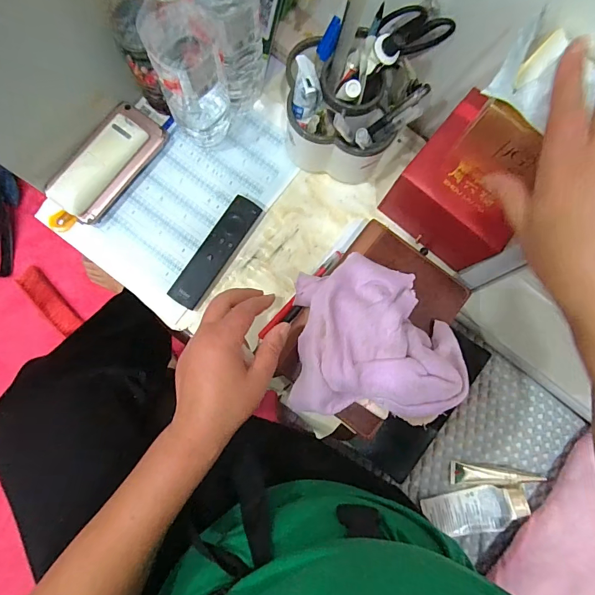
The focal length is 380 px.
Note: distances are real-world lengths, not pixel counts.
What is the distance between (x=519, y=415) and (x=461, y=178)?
14.87 inches

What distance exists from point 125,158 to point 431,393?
43.9 cm

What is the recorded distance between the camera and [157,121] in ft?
1.647

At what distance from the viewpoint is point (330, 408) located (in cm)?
39.4

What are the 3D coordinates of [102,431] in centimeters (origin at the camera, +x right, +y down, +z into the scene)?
(-23.3, 16.1, 45.8)

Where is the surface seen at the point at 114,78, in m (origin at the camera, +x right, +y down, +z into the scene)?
(-0.231, -0.275, 0.482)

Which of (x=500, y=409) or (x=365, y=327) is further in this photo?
(x=500, y=409)

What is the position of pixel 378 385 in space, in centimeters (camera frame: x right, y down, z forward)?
(8.0, 8.7, 37.8)

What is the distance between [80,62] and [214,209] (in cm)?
22.3

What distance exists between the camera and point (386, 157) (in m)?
0.508

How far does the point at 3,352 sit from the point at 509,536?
1177 mm

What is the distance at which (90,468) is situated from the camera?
0.440 meters

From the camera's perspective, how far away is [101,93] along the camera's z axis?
476 mm

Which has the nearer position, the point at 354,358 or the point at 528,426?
the point at 354,358

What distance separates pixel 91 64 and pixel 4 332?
0.866 metres

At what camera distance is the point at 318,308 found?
1.309 ft

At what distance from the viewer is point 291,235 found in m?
0.489

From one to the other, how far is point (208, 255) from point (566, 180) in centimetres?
36.1

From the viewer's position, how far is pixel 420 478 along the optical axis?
0.558 meters

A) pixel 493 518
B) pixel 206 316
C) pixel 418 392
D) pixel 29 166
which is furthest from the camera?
pixel 493 518

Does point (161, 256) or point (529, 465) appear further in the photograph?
point (529, 465)

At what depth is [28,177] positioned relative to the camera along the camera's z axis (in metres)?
0.440

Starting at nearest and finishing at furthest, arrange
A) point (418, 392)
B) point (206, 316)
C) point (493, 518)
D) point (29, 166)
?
point (206, 316)
point (418, 392)
point (29, 166)
point (493, 518)
